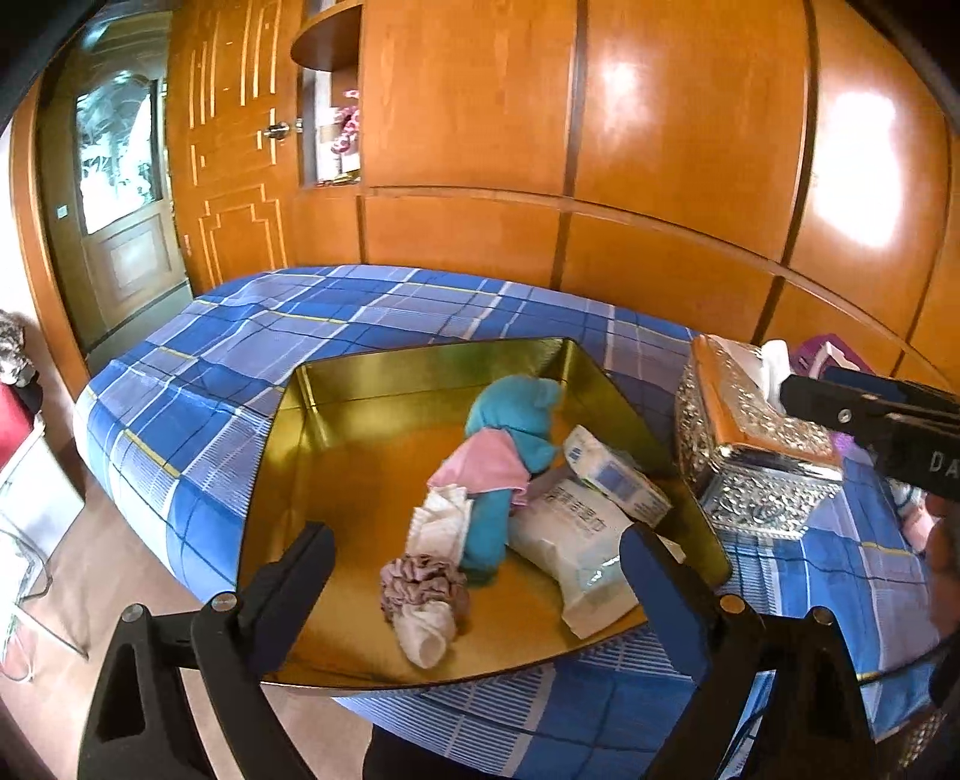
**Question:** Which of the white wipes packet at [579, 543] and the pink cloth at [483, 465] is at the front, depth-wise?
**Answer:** white wipes packet

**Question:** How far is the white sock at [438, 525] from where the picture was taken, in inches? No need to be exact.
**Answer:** 8

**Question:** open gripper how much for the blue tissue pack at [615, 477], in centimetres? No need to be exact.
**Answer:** 3

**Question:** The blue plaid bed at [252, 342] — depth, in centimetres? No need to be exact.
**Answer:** 45

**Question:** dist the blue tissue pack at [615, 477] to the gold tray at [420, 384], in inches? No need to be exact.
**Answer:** 9

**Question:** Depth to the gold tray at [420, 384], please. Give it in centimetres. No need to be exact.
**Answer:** 36

